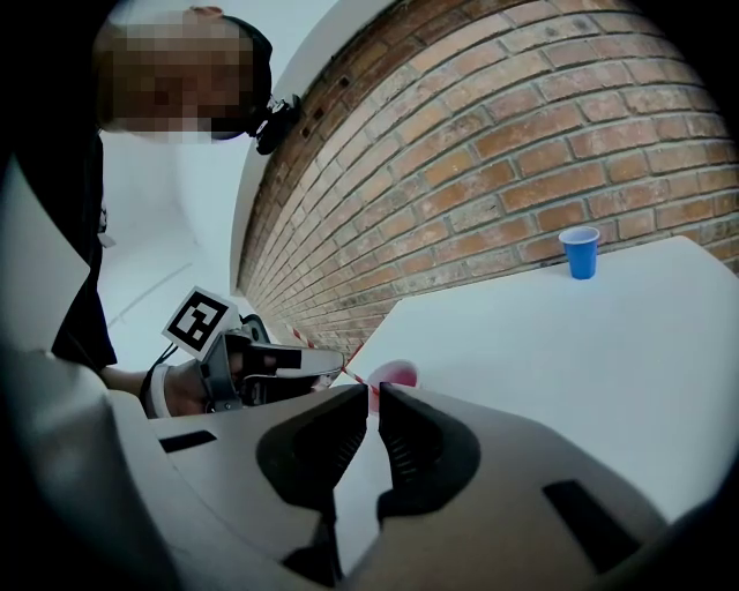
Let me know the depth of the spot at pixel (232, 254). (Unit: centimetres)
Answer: ~107.3 cm
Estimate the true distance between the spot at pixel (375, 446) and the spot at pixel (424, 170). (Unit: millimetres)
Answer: ~536 mm
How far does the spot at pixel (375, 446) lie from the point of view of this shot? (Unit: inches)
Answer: ~7.9 in
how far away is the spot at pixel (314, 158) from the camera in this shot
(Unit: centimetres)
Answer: ~46.8 cm
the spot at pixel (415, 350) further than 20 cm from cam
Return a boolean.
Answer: True
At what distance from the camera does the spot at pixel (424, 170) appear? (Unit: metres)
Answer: ~0.345 m
